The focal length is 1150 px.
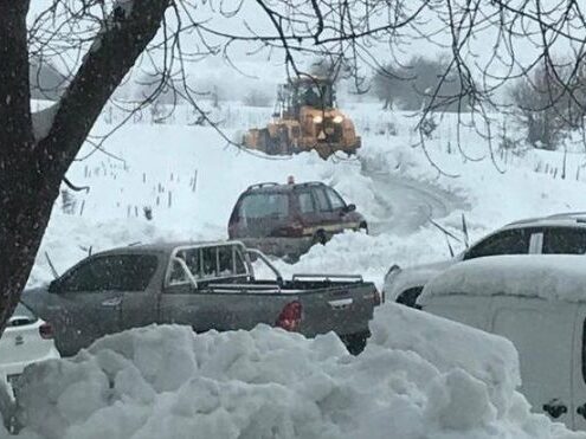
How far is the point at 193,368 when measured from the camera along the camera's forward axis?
391cm

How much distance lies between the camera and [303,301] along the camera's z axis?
10.2 m

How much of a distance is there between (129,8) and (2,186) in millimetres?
747

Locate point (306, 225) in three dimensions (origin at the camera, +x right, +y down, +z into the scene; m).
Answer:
(0.23, 0.11, 20.61)

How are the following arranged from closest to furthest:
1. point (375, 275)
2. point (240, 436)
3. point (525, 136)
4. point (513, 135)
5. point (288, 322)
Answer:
1. point (240, 436)
2. point (288, 322)
3. point (513, 135)
4. point (525, 136)
5. point (375, 275)

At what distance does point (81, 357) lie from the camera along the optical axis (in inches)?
159

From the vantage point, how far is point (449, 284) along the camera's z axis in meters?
7.22

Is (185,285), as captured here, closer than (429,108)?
No

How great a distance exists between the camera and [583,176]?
25.1m

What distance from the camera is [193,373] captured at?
3893 mm

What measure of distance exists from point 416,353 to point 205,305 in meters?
6.72

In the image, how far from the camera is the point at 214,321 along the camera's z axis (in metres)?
10.5

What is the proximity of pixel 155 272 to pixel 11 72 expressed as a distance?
770cm

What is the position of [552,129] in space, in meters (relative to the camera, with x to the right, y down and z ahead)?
(2.48, -0.86, 10.94)

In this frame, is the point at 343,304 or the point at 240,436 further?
the point at 343,304

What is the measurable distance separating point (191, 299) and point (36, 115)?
7062mm

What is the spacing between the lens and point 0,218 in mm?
3598

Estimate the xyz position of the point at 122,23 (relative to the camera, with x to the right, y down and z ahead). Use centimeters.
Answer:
(-57, -65, 381)

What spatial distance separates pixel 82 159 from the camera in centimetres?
671

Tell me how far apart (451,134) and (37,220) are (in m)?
4.68

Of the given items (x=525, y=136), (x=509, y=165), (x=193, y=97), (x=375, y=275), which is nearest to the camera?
(x=193, y=97)

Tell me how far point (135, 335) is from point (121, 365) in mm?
204

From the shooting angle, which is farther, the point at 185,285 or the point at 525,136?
the point at 525,136
